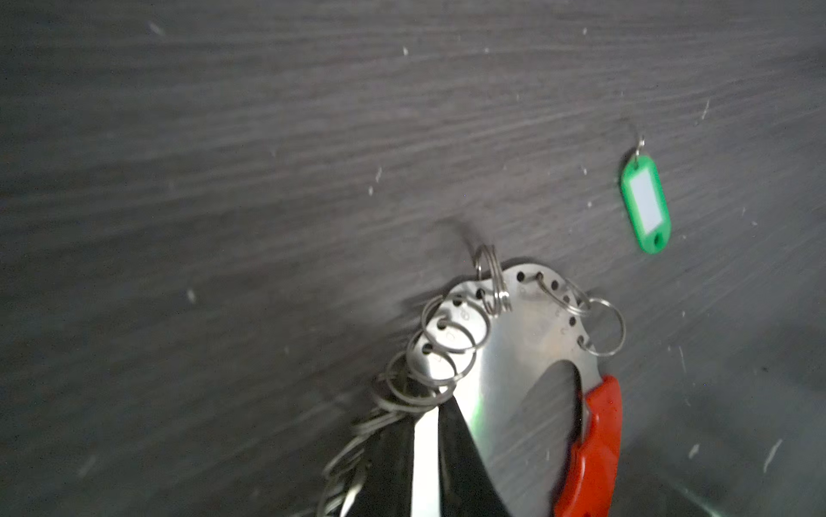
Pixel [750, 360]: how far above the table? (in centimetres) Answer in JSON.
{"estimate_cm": 0.0}

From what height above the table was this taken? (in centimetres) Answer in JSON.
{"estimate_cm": 9.4}

